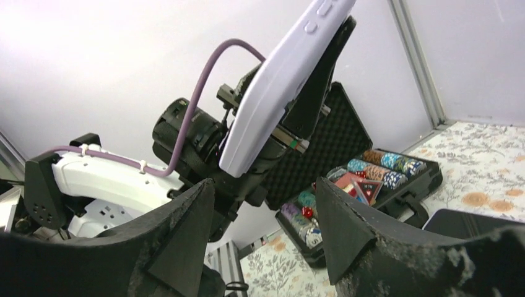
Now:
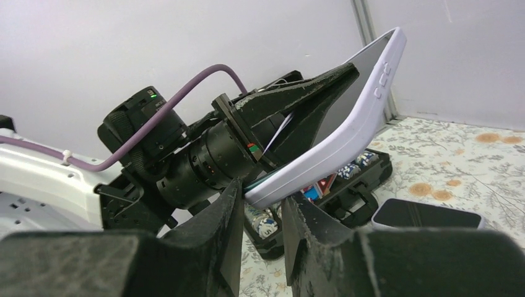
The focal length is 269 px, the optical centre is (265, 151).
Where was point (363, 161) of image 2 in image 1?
[410, 171]
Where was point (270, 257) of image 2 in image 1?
[318, 266]
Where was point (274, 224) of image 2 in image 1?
[320, 234]
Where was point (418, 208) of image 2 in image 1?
[474, 219]
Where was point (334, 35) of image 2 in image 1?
[374, 43]
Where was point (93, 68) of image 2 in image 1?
[152, 92]
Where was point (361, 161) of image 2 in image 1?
[408, 170]
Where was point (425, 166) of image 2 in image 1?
[480, 174]
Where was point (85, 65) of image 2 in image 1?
[145, 90]
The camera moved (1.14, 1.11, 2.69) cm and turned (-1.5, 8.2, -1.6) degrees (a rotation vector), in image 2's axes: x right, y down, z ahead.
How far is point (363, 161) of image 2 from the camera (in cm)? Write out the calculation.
In image 1: (410, 171)
Lens distortion: small
With the camera's turn undone = (410, 171) rotated by (1.5, -8.2, 1.6) degrees = (363, 166)
Disparity in y = 166 - 161 = 5 px, too small to triangulate
Depth by eye: about 55.8 cm
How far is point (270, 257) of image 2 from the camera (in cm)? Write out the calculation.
In image 1: (318, 266)
Lens distortion: small
With the camera's turn undone = (318, 266) rotated by (1.5, -8.2, 1.6) degrees = (275, 257)
Disparity in x = 275 - 270 = 5 px, too small to triangulate
Depth by eye: about 49.0 cm
